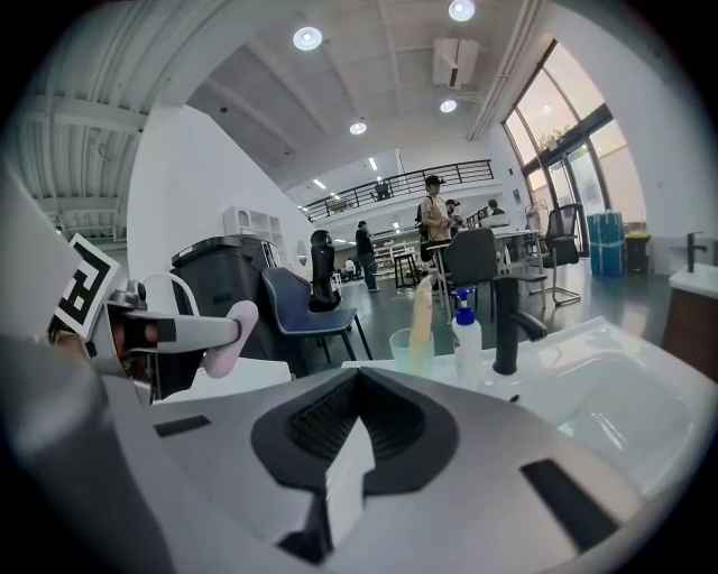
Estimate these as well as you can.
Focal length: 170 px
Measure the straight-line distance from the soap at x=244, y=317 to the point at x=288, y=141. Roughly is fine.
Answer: Roughly 673 cm.
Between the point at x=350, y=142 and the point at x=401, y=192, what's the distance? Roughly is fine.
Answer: I get 231 cm.
